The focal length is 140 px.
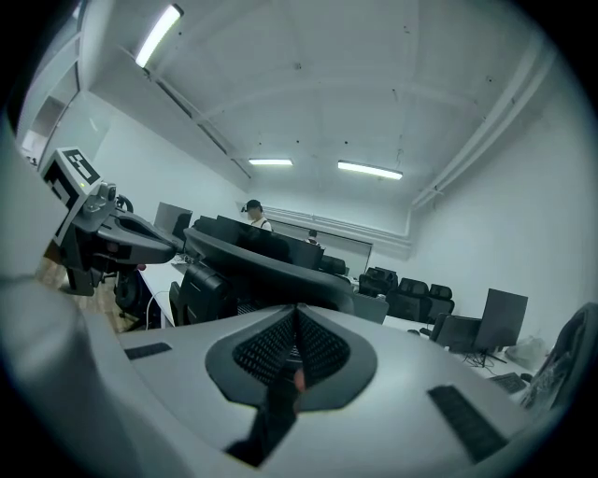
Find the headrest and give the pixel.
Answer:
(262,266)

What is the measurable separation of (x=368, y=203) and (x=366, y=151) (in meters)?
1.677

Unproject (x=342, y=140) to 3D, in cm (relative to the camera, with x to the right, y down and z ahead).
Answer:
(107.3, -236.4, 301.5)

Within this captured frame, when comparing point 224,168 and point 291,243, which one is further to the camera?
point 224,168

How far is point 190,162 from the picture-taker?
11.171ft

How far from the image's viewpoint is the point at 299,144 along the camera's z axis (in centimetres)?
361.0

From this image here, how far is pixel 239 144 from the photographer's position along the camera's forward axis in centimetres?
415.5

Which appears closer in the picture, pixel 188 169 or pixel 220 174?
pixel 188 169

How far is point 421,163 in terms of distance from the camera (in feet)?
8.599

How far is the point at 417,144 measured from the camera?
2198mm

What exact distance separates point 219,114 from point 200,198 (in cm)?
264.5

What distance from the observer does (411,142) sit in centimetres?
223.6

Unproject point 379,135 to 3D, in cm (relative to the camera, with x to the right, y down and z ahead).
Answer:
(177.4, -220.9, 246.9)

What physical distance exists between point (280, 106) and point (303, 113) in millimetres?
523

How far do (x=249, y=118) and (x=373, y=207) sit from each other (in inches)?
174.50

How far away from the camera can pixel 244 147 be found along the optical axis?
14.017 feet

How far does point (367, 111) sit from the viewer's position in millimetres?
2026
